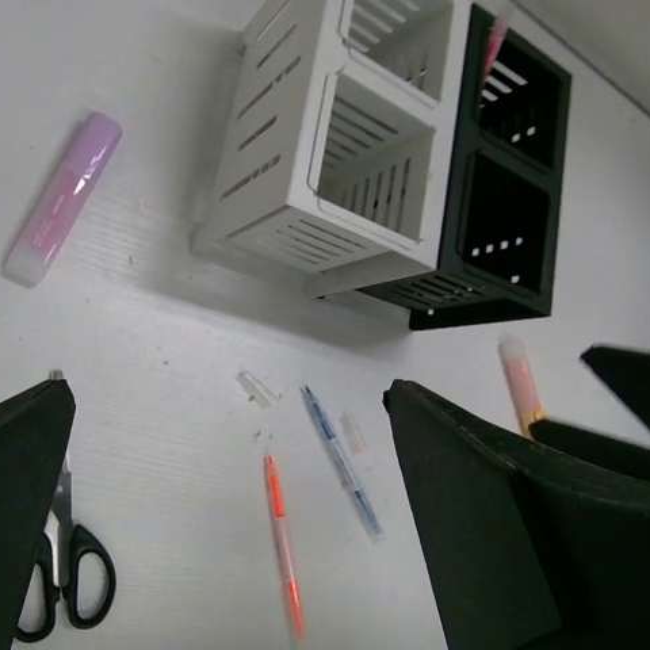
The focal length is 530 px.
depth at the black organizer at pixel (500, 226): 39.5 centimeters
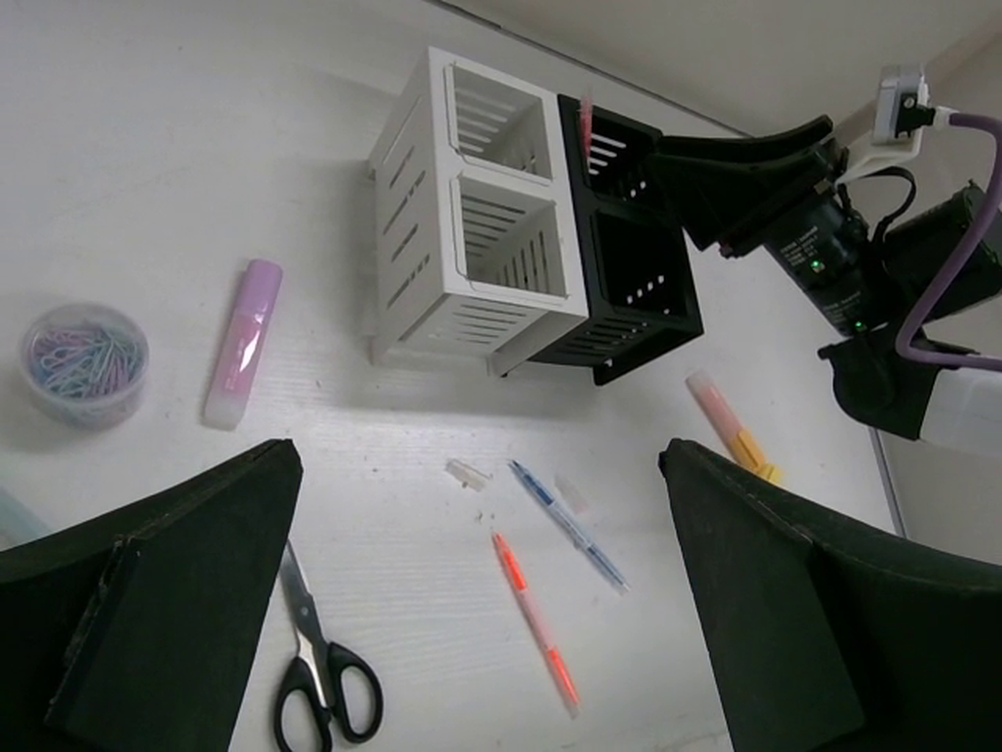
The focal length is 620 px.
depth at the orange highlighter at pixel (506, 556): 46.1 centimeters
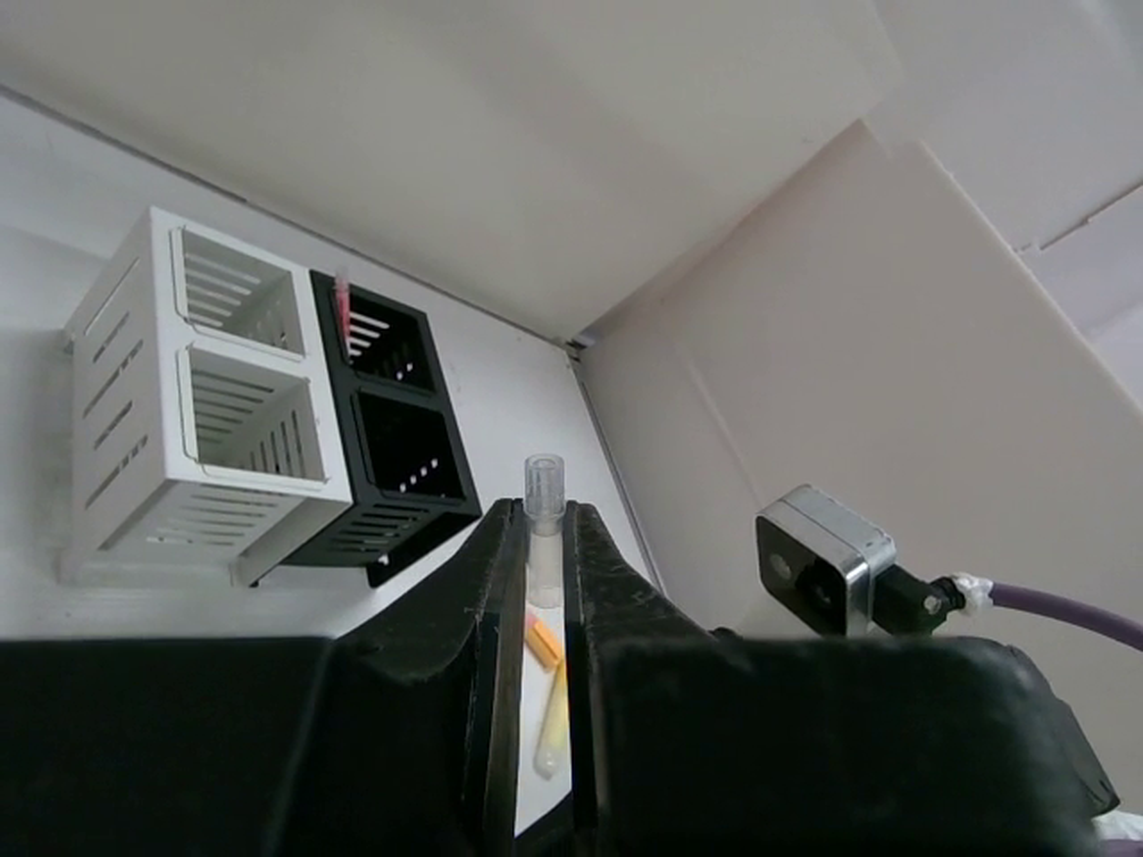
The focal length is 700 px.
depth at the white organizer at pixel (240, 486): 36.0 centimeters
